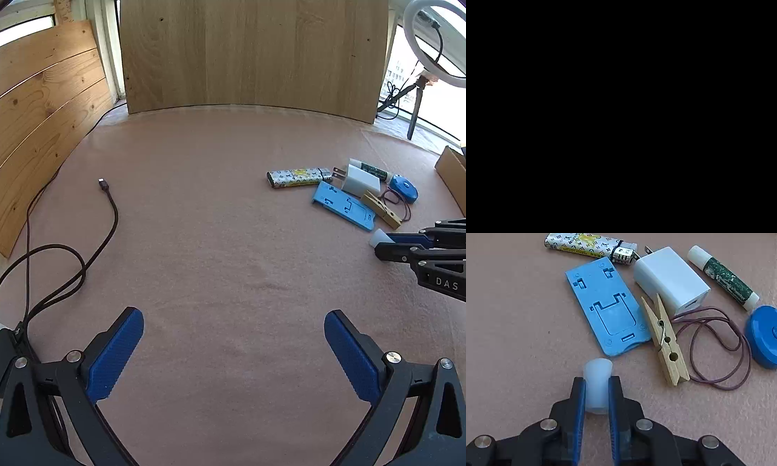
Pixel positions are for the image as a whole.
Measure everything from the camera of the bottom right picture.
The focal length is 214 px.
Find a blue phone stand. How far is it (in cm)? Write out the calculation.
Location: (609, 310)
Opposite edges: (586, 317), (632, 294)
Span in pixels = √((632 - 586)² + (317 - 294)²) = 51 px
True span ≈ 3.7 cm
Distance from the camera = focal length × true span / span in pixels = 214 × 3.7 / 51 = 15.5 cm
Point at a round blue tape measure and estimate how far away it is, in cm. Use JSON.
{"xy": [770, 336], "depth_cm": 11.7}
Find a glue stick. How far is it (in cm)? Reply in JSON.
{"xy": [723, 278], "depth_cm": 14.4}
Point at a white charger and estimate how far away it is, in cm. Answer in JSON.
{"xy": [670, 280], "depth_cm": 13.3}
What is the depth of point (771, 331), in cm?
11.8
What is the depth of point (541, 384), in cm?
13.2
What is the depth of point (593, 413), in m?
0.11
